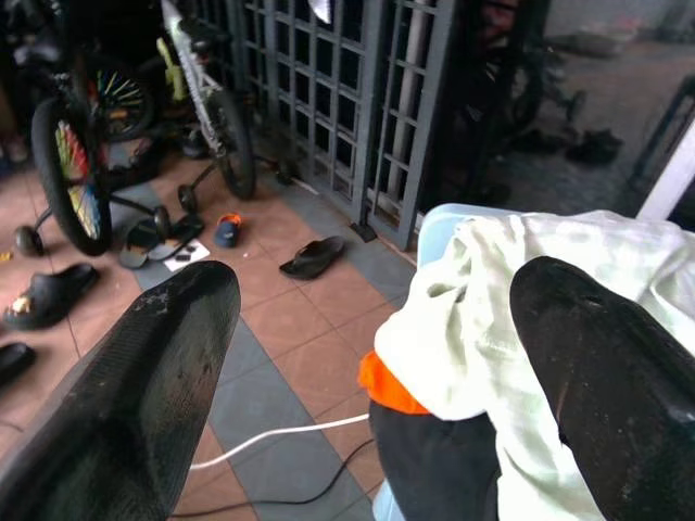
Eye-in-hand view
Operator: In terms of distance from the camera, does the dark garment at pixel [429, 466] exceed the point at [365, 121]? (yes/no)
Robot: no
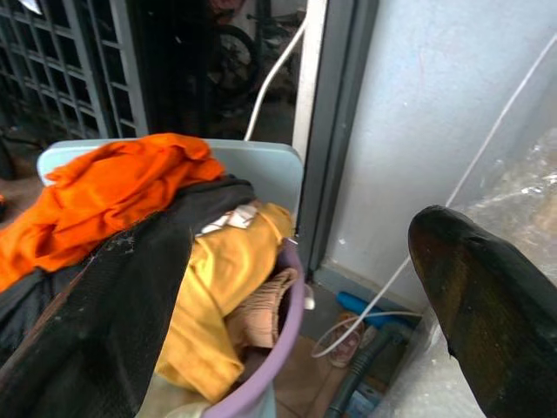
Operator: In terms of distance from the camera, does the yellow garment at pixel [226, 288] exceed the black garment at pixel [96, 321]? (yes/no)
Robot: yes
